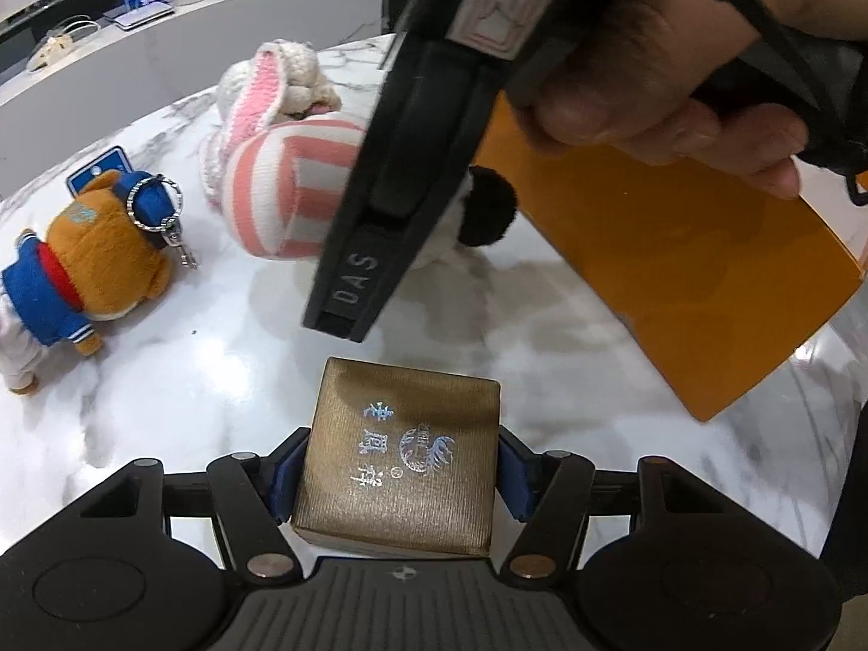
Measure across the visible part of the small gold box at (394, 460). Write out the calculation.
True span ≈ 5.3 cm
Opposite edges: (306, 450), (496, 472)
Span in pixels = sqrt((496 - 306)^2 + (472 - 450)^2) = 191 px
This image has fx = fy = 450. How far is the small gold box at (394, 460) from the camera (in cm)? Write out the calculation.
Depth = focal length * true span / span in pixels = 450 * 5.3 / 191 = 12.5 cm
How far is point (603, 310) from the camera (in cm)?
21.7
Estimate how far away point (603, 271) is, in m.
0.21
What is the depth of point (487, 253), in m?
0.23
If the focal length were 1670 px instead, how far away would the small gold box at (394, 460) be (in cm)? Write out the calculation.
Depth = focal length * true span / span in pixels = 1670 * 5.3 / 191 = 46.3 cm
